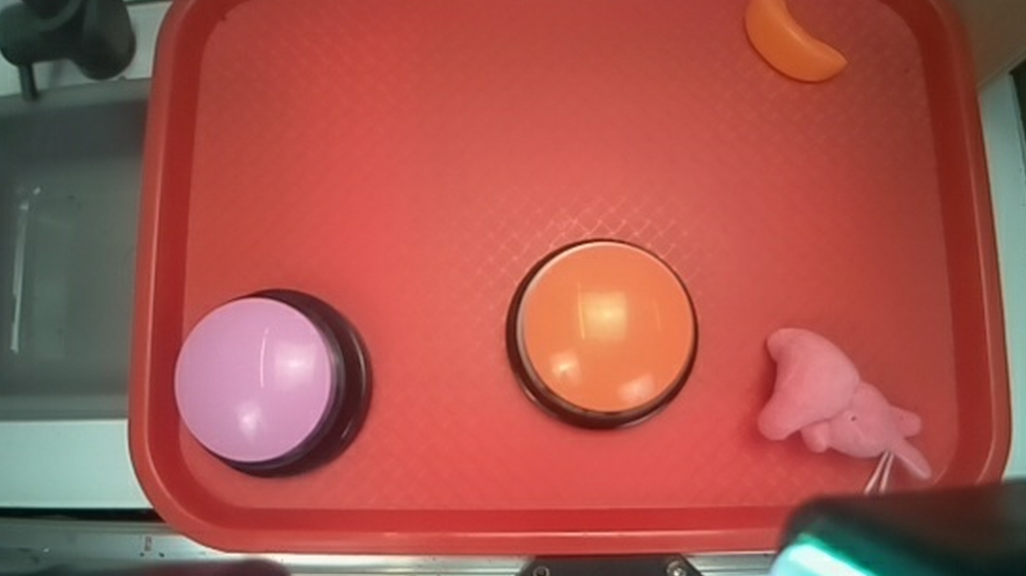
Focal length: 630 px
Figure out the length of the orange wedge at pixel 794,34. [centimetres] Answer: 5.5 centimetres
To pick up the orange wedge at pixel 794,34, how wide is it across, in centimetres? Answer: 2.3 centimetres
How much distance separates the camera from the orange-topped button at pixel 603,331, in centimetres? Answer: 26.3 centimetres
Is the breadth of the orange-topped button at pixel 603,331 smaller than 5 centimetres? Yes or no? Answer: no
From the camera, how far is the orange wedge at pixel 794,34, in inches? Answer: 11.9 inches
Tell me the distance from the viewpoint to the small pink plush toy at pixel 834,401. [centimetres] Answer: 28.1 centimetres
